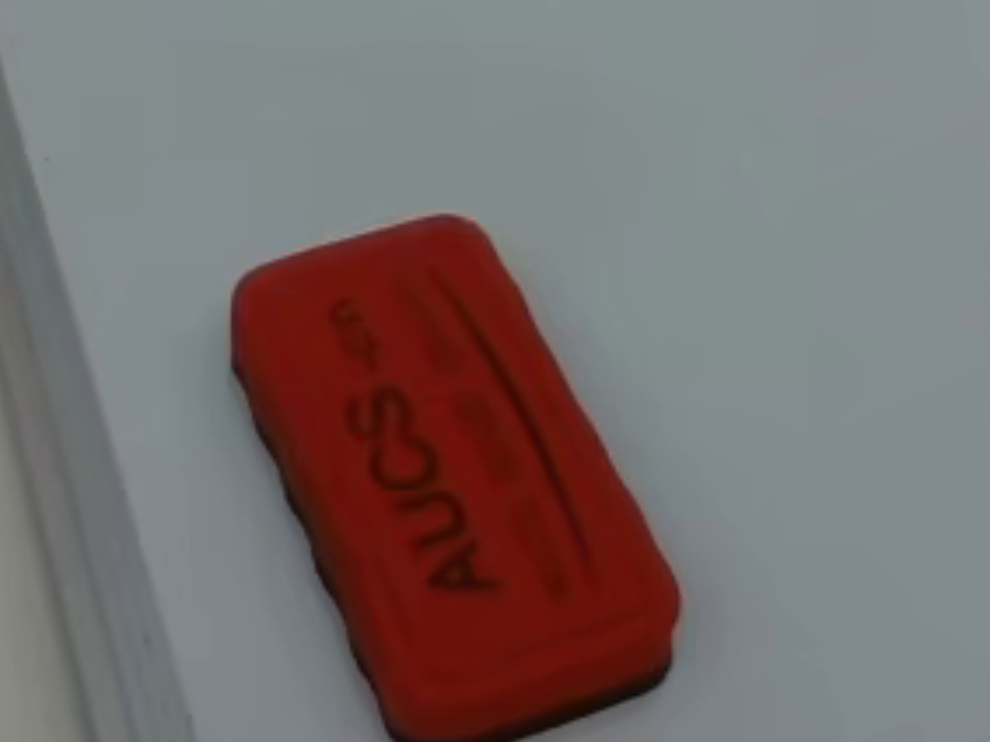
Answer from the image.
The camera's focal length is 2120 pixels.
Operator: For the whiteboard at [960, 131], the stationary target, which direction must the red eraser at [491, 568] be moved horizontally in the image?
Robot: right
Operator: Is the red eraser at [491, 568] small enough across to fit between gripper fingers set to 0.1 meters?
Robot: yes
Operator: Assuming the red eraser at [491, 568] stays put, should the whiteboard at [960, 131] be carried down or up in the picture to reach it?
Robot: down
